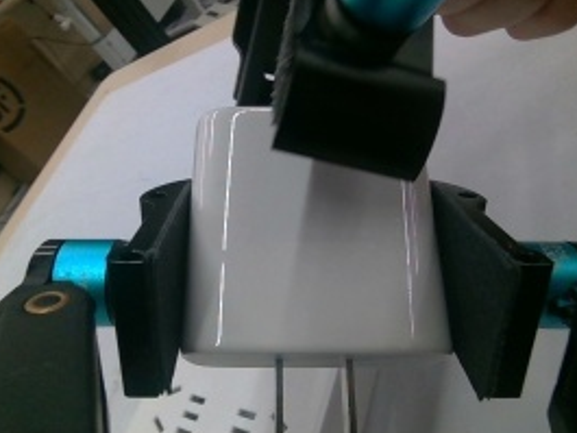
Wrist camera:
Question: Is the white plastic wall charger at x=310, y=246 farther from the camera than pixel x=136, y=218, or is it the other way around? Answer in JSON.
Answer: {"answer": "pixel x=136, y=218"}

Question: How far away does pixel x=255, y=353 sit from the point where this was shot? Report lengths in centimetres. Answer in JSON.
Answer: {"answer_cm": 8.8}

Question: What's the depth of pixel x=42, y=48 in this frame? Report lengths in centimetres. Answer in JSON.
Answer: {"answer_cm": 252.3}

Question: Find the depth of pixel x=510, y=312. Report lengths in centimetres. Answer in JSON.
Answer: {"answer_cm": 7.3}

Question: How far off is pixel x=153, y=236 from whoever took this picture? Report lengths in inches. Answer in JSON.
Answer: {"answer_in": 3.1}

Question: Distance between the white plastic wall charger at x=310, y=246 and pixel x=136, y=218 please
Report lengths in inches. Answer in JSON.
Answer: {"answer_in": 12.0}

